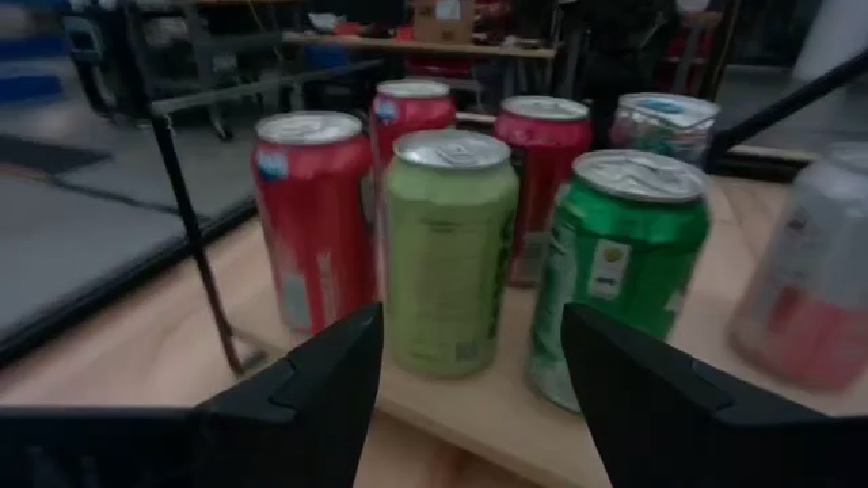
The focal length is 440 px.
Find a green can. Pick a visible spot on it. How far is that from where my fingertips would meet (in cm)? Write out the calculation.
Where the fingertips would meet: pixel (478, 325), depth ≈ 11.0 cm
Green can: pixel (631, 222), depth ≈ 16.5 cm
Forward = object depth − fingertip depth = 16.5 − 11.0 = 5.5 cm
Right of the fingertips ≈ 6.3 cm
Down from the fingertips ≈ -2.9 cm
Total distance = √(forward² + right² + down²) = √(5.5² + 6.3² + (-2.9)²) = 8.9 cm
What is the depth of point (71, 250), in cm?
188.1
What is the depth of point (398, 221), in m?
0.203
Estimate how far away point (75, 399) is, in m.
0.279
